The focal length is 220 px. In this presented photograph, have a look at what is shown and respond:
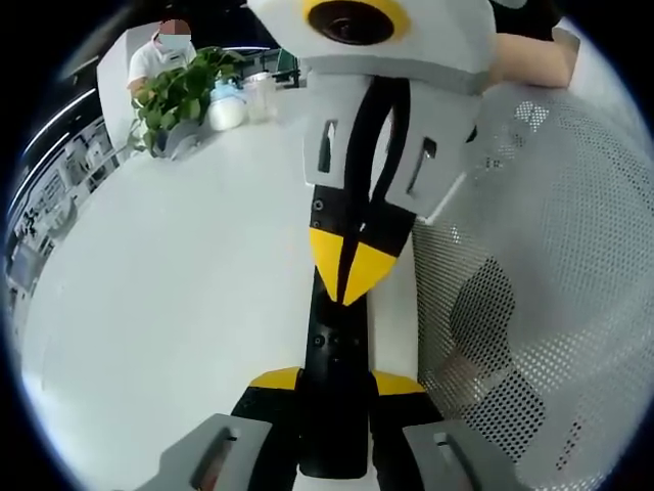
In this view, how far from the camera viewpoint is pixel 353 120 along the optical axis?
0.258ft

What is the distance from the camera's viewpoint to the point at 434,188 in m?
0.078

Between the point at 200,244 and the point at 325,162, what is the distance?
6.71 inches

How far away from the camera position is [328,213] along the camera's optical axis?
10.3cm

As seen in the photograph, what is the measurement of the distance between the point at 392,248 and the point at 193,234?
0.216 meters

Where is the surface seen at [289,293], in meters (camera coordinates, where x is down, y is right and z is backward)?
(0.023, -0.037, -0.161)

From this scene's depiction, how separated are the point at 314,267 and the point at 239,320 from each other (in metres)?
0.073

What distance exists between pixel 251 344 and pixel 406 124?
157 millimetres

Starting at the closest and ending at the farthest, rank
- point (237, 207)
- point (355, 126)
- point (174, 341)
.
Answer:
point (355, 126) → point (174, 341) → point (237, 207)

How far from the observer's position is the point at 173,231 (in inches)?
8.14

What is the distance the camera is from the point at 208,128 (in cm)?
42.9

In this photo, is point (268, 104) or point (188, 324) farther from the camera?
point (268, 104)

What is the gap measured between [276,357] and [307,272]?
71 mm

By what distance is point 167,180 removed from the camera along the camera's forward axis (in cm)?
29.8

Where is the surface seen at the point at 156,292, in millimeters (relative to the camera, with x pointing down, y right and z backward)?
(29, -178, -156)

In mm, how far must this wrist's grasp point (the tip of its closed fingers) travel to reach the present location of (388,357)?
39

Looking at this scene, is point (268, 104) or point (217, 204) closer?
point (217, 204)

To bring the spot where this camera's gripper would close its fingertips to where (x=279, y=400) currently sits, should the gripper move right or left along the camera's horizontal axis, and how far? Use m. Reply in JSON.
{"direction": "left", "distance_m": 0.022}

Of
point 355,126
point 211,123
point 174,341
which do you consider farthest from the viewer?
point 211,123

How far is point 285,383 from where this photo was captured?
8.7cm

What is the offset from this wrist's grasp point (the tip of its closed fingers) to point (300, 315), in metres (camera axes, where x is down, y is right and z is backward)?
(-0.013, -0.024, -0.026)

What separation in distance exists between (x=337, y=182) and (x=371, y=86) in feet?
0.160

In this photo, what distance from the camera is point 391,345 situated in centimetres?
13.6

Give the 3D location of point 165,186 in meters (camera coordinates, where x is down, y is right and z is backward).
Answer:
(-0.141, -0.319, -0.284)

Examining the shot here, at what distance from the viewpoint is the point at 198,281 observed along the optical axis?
6.50 inches

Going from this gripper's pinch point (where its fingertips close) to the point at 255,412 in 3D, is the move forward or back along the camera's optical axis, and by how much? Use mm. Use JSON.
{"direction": "back", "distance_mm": 60}

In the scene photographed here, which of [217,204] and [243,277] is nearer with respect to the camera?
[243,277]
